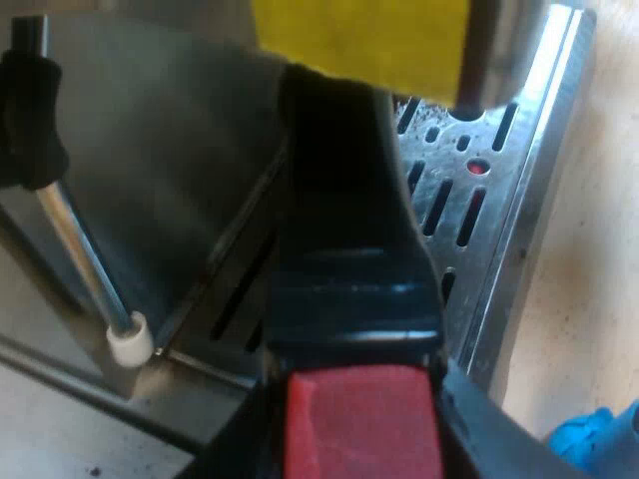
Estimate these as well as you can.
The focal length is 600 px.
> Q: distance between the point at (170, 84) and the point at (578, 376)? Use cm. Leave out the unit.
22.3
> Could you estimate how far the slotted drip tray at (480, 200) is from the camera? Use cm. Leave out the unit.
28.2
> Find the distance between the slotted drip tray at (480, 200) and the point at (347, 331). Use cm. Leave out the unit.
20.5
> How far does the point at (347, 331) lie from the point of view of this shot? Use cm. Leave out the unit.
9.3
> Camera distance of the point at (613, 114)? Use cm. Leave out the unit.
39.4
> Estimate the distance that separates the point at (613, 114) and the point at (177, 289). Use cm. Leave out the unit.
30.5
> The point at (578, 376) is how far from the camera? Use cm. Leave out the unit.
28.8
